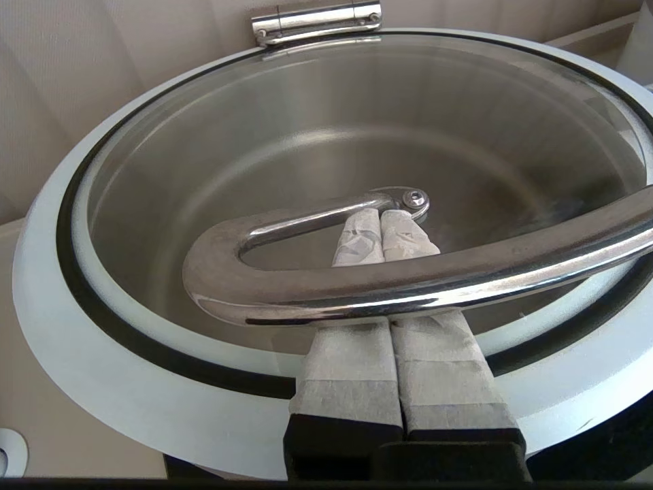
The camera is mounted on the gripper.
(1) Is point column 38, row 463 nearer to the camera than point column 11, row 215, or the other way round?
Solution: Point column 38, row 463
(2) Point column 641, row 459 or point column 45, row 107: which one is nearer the camera?
Solution: Point column 641, row 459
(3) what is distance of point column 77, row 43 to the camera
A rough figure will do.
Solution: 36 centimetres
(4) Give the range difference of point column 113, row 87 relative to point column 49, row 412. A rough figure will do.
Solution: 9 centimetres
(5) Between point column 641, row 459 and point column 45, row 107, how far is it? A rough figure will do.
Solution: 51 centimetres
